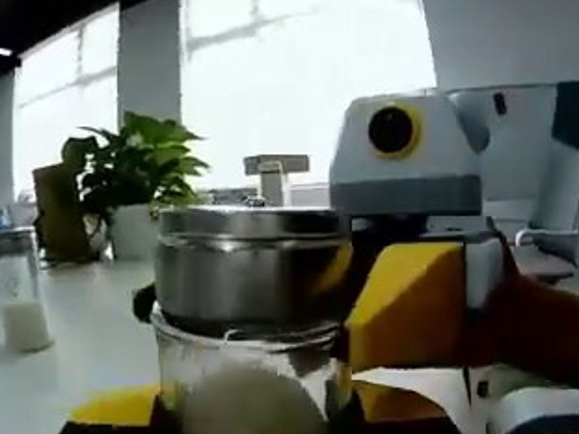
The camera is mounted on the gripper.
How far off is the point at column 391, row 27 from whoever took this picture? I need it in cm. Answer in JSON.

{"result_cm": 216.4}

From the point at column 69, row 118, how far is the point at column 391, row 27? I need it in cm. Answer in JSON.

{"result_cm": 282.2}

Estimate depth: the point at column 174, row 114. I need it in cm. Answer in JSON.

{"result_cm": 266.0}

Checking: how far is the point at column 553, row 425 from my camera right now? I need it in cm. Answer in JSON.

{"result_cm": 24.8}

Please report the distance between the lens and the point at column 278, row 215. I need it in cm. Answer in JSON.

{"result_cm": 7.6}

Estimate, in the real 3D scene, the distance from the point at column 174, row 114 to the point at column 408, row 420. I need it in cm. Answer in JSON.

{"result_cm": 282.5}

